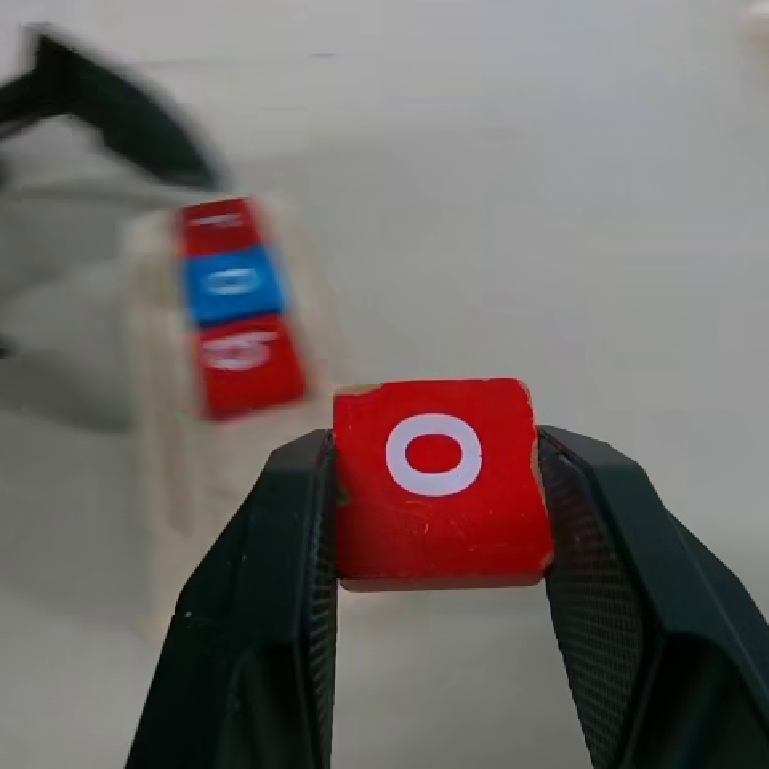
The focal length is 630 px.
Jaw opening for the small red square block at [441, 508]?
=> about 0.028 m
